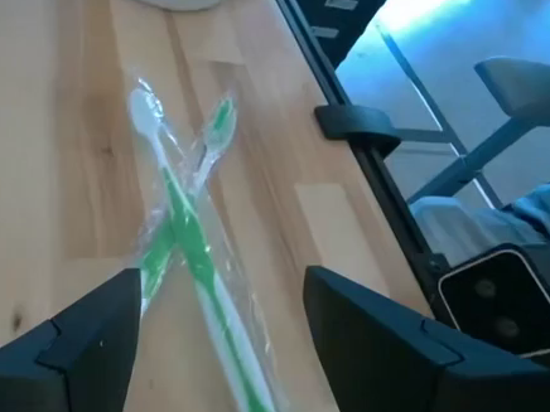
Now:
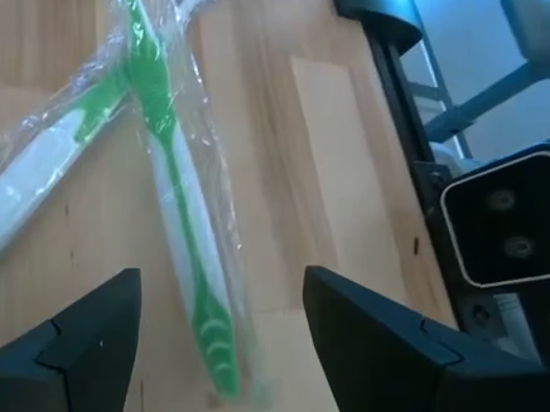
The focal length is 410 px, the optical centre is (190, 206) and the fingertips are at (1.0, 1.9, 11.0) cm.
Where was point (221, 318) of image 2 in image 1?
out of view
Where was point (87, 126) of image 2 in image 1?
[150, 285]
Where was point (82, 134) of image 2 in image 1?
[148, 292]
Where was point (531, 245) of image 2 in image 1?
[517, 325]
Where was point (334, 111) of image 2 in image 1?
[336, 224]
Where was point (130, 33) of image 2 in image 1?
[171, 206]
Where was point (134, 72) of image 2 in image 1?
[177, 236]
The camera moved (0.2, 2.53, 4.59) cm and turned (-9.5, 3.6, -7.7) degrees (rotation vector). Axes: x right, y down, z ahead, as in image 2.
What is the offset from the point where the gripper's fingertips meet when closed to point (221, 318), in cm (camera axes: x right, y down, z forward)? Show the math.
Match in image 1: out of view, so can't triangulate
Depth by eye ≈ 11.9 cm
Right of the camera = (x - centre x) · depth / focal length = (221 - 190) · 11.9 / 410 = 0.9 cm
Down from the camera = (y - centre y) · depth / focal length = (318 - 206) · 11.9 / 410 = 3.3 cm
From the fingertips = (right, down, depth) - fingertips = (0.9, 3.3, 11.9) - (1.0, 1.9, 11.0) = (-0.1, 1.4, 0.9) cm
Between the fingers? maybe
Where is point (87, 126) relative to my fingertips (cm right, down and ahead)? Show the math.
Match in image 1: (150, 285)
Lens distortion: small
Corrected for the turn = (150, 285) rotated by (9.5, -3.6, 7.7) degrees = (119, 209)
Parallax in y = 209 - 126 = 83 px
Pixels from centre = 209 - 206 = 3 px
Depth = (focal length · move down - pixels from centre · move ahead) / parallax = (410 · 2.53 - 3 · 4.59) / 83 = (1037.3 - 13.77) / 83 = 1023.53 / 83 = 12.3 cm
Right of the camera = (x - centre x) · depth / focal length = (87 - 190) · 12.3 / 410 = -3.1 cm
Down from the camera = (y - centre y) · depth / focal length = (126 - 206) · 12.3 / 410 = -2.4 cm
From the fingertips = (right, down, depth) - fingertips = (-3.1, -2.4, 12.3) - (1.0, 1.9, 11.0) = (-4.1, -4.3, 1.3) cm
Between the fingers? no
